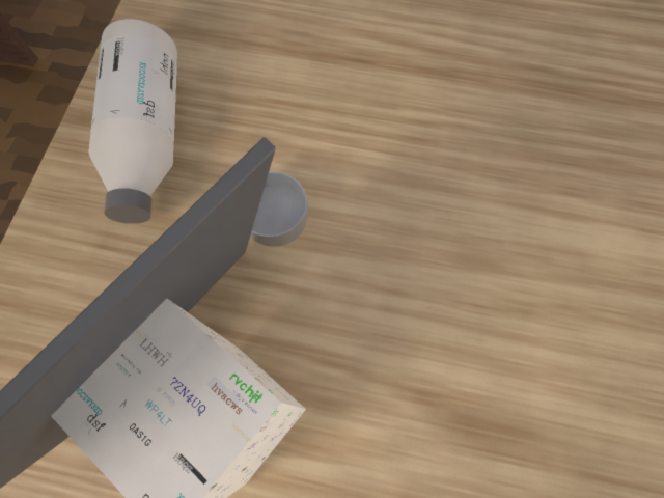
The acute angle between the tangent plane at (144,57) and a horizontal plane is 31°.
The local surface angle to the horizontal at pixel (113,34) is 19°.
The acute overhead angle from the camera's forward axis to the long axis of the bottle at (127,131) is 3°.
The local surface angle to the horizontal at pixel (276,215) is 0°.
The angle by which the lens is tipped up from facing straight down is 20°.
